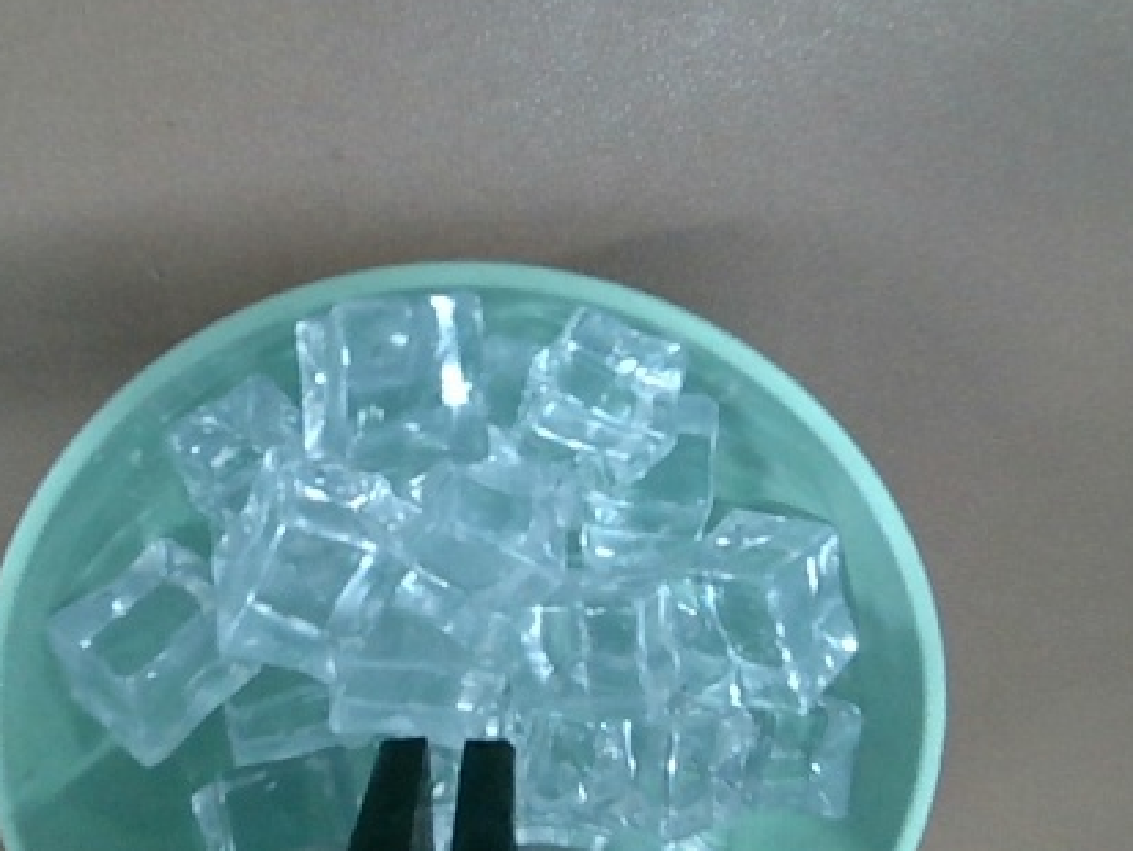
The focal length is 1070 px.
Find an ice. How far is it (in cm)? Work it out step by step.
Position in the image: (135, 649)
Endpoints: (107, 585), (204, 718)
Size in pixels = √((204 − 107)² + (718 − 585)²) = 165 px
True size ≈ 2.6 cm
Depth = focal length × true size / size in pixels = 1070 × 2.6 / 165 = 16.9 cm
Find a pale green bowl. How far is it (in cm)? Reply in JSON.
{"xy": [91, 822], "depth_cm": 16.2}
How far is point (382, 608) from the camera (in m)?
0.166
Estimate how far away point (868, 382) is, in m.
0.192
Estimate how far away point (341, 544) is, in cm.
16.5
